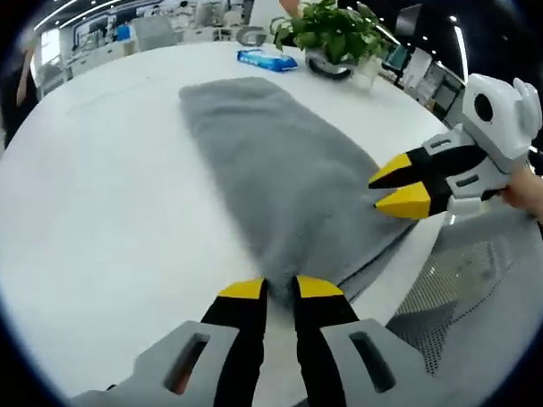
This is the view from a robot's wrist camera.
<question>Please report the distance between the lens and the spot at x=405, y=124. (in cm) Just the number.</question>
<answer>44.4</answer>
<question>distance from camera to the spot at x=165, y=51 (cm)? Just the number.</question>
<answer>51.5</answer>
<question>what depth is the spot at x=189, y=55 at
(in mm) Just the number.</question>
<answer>461</answer>
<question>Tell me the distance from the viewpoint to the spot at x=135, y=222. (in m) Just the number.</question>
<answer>0.132</answer>
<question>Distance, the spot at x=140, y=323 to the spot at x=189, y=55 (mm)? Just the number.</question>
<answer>725</answer>
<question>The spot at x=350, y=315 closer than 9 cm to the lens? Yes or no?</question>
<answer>yes</answer>
